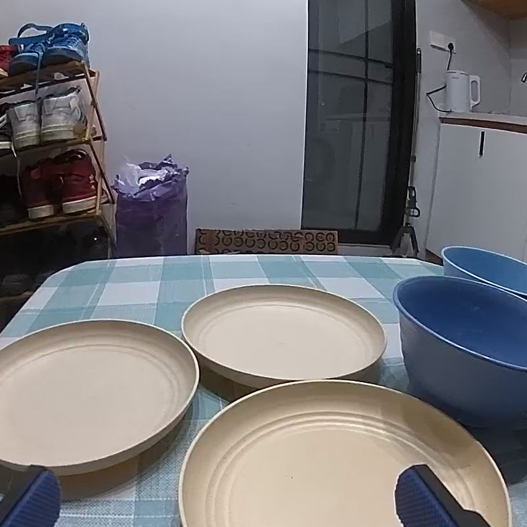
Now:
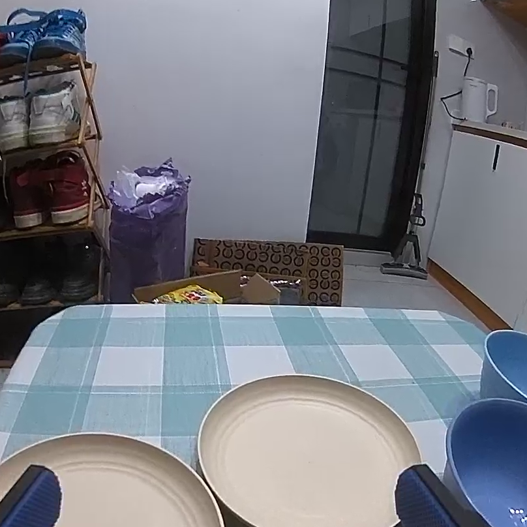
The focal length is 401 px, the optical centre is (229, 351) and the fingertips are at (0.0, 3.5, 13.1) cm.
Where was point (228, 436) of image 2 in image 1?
[210, 327]
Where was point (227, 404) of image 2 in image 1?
[209, 304]
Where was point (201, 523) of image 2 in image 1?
[180, 377]
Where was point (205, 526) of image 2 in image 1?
[184, 377]
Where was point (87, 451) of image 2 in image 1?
[79, 337]
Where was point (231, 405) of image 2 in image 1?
[214, 305]
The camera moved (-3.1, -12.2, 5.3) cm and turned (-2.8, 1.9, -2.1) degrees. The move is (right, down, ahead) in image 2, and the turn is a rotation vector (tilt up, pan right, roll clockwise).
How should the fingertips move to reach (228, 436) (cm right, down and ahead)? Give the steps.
Match in image 1: (210, 327)
Lens distortion: small
Without the rotation = (210, 327) rotated by (2.8, -1.9, 2.1) degrees = (198, 306)
Parallax in y = 306 - 436 = -130 px
Pixels from centre = 306 - 351 = -45 px
Depth = (focal length · move down - pixels from centre · move ahead) / parallax = (401 · (-12.2) - (-45) · 5.3) / (-130) = (-4892.2 - (-238.5)) / (-130) = -4653.7 / (-130) = 35.8 cm
Right of the camera = (x - centre x) · depth / focal length = (228 - 229) · 35.8 / 401 = -0.1 cm
Down from the camera = (y - centre y) · depth / focal length = (436 - 351) · 35.8 / 401 = 7.6 cm
Offset = (right, down, depth) - fingertips = (-0.1, 7.6, 35.8) - (0.0, 3.5, 13.1) = (-0.1, 4.1, 22.7) cm
Between the fingers? no
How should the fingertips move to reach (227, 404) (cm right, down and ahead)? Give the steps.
Match in image 1: (209, 304)
Lens distortion: small
Without the rotation = (209, 304) rotated by (2.8, -1.9, 2.1) degrees = (198, 283)
Parallax in y = 283 - 404 = -121 px
Pixels from centre = 283 - 351 = -68 px
Depth = (focal length · move down - pixels from centre · move ahead) / parallax = (401 · (-12.2) - (-68) · 5.3) / (-121) = (-4892.2 - (-360.4)) / (-121) = -4531.8 / (-121) = 37.5 cm
Right of the camera = (x - centre x) · depth / focal length = (227 - 229) · 37.5 / 401 = -0.2 cm
Down from the camera = (y - centre y) · depth / focal length = (404 - 351) · 37.5 / 401 = 5.0 cm
Offset = (right, down, depth) - fingertips = (-0.2, 5.0, 37.5) - (0.0, 3.5, 13.1) = (-0.2, 1.5, 24.4) cm
Between the fingers? no
